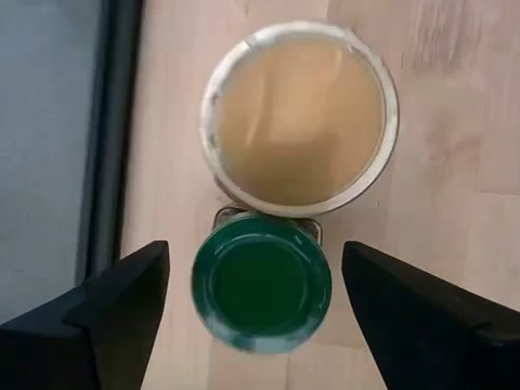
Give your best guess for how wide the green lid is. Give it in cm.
4.3cm

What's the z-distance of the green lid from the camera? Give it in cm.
10.8cm

